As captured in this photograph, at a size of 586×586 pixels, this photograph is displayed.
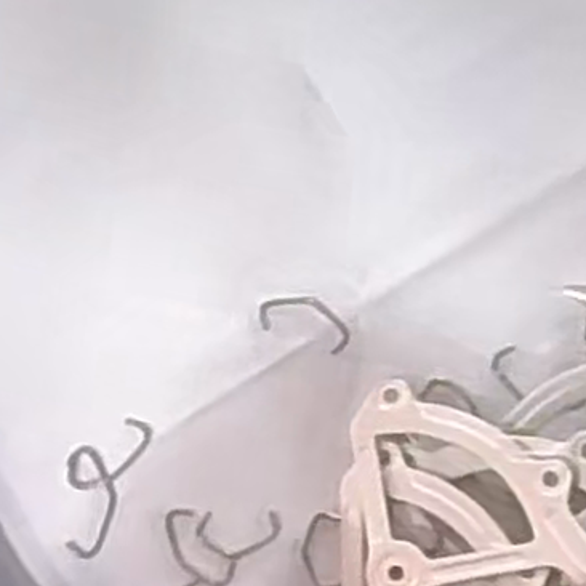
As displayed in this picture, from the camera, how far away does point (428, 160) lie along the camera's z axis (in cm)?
50.9

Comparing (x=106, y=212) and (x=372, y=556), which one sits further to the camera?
(x=106, y=212)

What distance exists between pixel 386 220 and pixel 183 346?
0.102 m

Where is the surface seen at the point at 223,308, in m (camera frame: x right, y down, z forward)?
(-0.029, 0.007, 0.502)

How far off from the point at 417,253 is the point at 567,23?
122 mm

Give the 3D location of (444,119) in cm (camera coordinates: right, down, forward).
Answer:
(6.6, -7.5, 51.2)

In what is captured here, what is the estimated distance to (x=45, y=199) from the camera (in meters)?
0.521

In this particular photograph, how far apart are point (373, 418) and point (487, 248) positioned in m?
0.090

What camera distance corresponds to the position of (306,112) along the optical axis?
1.694 feet

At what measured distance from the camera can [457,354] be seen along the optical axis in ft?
1.615

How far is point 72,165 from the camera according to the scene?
0.524m

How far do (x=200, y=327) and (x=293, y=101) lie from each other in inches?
4.21

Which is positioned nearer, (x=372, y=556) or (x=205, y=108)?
(x=372, y=556)

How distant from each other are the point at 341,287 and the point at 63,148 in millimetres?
138

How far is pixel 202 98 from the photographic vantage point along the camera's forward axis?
524 mm

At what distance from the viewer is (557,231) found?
502 mm

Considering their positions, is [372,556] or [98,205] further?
[98,205]

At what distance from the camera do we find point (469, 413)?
476mm

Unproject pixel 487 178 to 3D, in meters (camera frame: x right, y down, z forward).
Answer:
(0.084, -0.049, 0.507)

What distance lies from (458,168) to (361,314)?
7.7 centimetres

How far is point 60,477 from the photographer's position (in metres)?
0.491
